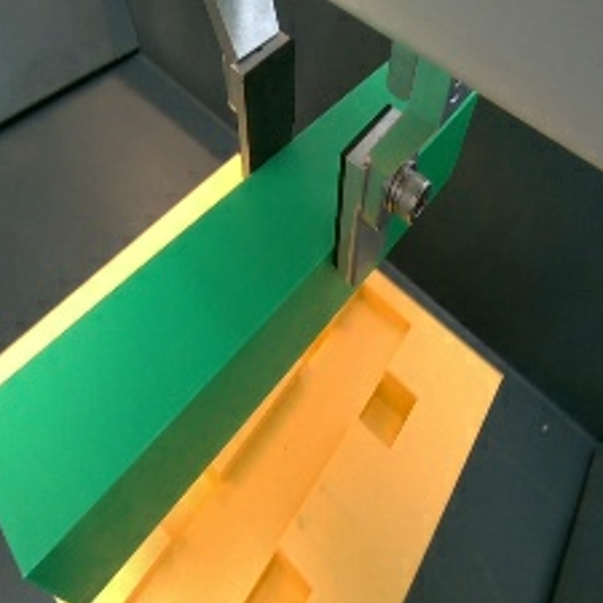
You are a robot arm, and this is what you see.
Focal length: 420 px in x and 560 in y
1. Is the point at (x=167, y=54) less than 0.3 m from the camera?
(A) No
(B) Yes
A
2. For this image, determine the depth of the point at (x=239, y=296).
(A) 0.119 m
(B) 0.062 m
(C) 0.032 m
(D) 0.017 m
A
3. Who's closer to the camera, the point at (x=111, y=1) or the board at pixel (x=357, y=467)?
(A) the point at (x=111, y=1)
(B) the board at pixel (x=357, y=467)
B
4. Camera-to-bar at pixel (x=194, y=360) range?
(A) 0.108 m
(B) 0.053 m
A
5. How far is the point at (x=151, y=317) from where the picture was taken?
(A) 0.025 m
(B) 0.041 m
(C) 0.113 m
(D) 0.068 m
C
